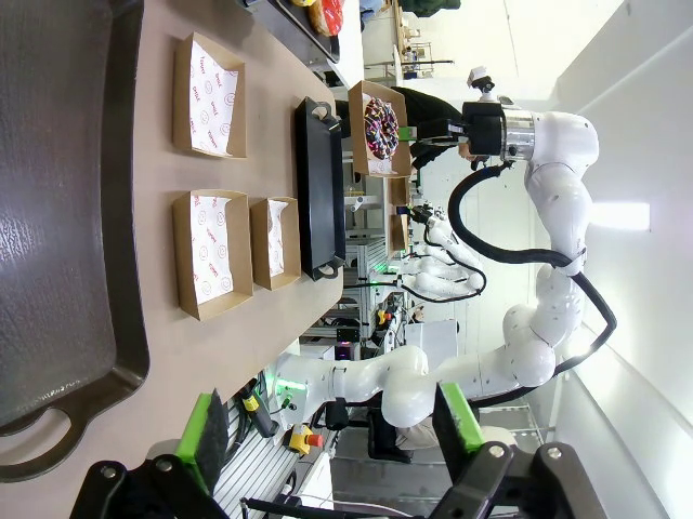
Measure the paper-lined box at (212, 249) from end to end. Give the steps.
Real size ≈ 15.5 cm
Endpoints: (209, 189), (216, 314)
Size in the image = sqrt((216 - 209)^2 + (314 - 189)^2) = 125 px
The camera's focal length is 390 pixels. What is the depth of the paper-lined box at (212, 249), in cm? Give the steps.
Depth = focal length * real size / size in the image = 390 * 15.5 / 125 = 48.4 cm
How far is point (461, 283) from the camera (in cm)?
262.3
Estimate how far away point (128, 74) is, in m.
0.291
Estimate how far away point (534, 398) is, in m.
4.145
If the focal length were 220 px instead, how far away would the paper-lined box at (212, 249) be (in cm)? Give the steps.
Depth = focal length * real size / size in the image = 220 * 15.5 / 125 = 27.3 cm
